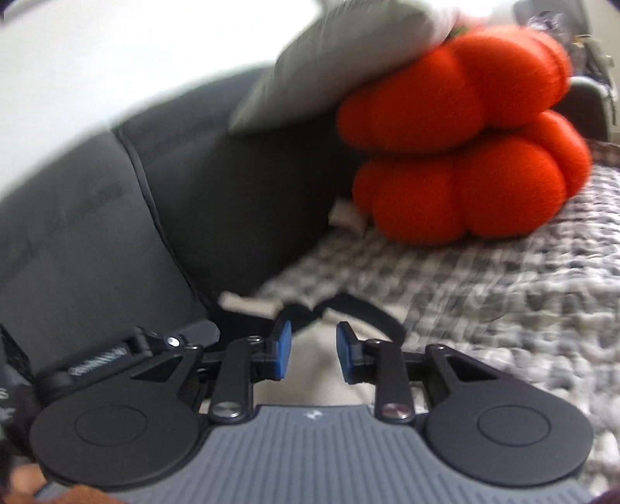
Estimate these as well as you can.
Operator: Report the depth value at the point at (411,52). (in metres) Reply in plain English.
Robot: The camera is separated from the point at (411,52) by 0.230 m.
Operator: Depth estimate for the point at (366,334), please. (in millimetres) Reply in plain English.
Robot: In this image, the depth of the point at (366,334) is roughly 197 mm.
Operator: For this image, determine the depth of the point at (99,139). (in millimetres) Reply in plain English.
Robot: The camera sees the point at (99,139) at a depth of 402 mm.
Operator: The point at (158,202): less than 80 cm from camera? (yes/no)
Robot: Yes.
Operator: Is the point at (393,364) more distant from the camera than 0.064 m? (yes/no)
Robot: Yes.
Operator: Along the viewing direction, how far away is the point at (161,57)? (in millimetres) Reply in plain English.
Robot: The range from the camera to the point at (161,57) is 560 mm.
